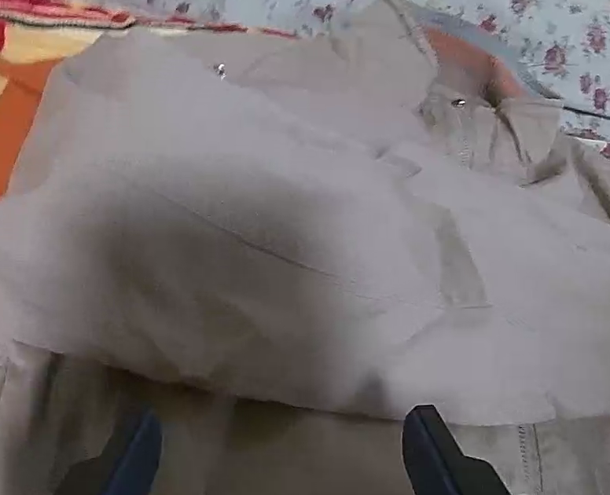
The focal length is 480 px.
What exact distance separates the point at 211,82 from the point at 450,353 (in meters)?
0.144

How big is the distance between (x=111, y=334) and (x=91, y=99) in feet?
0.319

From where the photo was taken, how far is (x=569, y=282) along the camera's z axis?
0.682 ft

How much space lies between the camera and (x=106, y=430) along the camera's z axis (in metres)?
0.121

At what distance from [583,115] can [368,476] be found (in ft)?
1.320

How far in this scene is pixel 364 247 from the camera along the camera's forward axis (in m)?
0.173

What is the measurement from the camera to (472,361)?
16.5 cm

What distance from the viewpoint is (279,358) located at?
0.145m

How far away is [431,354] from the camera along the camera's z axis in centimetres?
16.1

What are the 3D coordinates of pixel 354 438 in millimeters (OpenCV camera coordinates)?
(16, 60, 145)

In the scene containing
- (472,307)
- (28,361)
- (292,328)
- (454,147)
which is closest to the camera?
(28,361)

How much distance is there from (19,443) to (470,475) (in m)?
0.117

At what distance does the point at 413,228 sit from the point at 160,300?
4.03 inches

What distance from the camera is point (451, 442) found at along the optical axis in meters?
0.093

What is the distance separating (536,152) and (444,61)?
3.66 inches

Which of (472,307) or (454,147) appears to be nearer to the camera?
(472,307)

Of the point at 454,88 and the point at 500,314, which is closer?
the point at 500,314

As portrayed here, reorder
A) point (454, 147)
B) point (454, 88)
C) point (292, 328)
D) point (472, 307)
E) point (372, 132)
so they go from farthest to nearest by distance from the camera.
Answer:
point (454, 88)
point (454, 147)
point (372, 132)
point (472, 307)
point (292, 328)

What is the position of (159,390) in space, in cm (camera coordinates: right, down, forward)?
(-4.2, 4.1, 13.3)

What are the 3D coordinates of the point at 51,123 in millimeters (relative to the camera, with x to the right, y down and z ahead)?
(-98, -51, 168)

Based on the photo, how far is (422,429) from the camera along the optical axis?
0.323 ft

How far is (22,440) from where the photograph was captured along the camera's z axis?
0.366 feet

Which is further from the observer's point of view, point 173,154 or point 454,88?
point 454,88
